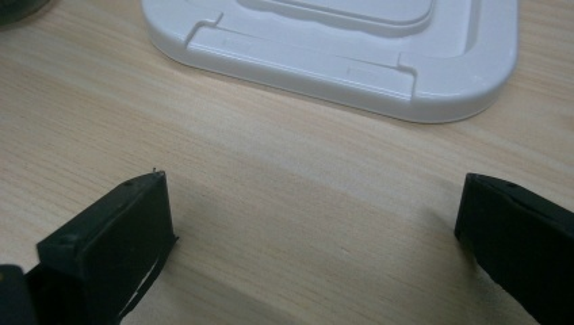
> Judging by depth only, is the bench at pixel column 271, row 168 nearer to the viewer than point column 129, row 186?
no
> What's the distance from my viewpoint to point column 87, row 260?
5.2 centimeters
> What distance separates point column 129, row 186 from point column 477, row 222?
8.8 centimeters
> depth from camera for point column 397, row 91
11.0 centimeters
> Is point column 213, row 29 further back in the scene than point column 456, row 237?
yes
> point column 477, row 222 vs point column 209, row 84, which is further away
point column 209, row 84
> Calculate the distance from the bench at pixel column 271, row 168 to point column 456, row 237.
6.6 centimeters
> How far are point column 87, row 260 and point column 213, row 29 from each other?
10.5 centimeters
